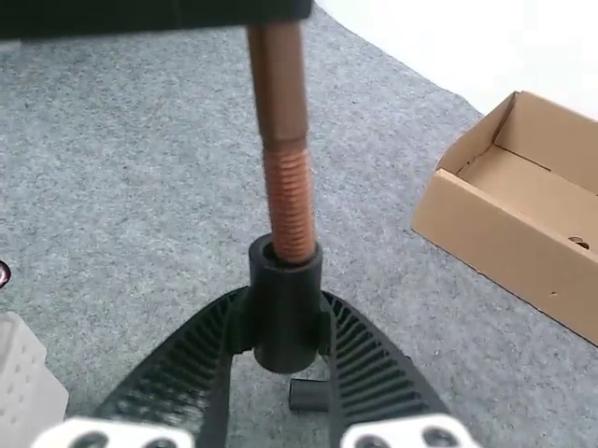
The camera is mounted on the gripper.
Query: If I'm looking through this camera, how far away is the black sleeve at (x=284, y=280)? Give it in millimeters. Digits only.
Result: 109
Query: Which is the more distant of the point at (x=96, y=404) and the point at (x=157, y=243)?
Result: point at (x=157, y=243)
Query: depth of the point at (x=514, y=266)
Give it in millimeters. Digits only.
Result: 319
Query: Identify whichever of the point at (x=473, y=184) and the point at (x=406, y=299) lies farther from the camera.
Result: point at (x=473, y=184)
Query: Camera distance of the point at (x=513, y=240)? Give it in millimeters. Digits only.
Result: 307
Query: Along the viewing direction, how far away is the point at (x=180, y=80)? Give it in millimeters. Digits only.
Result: 478
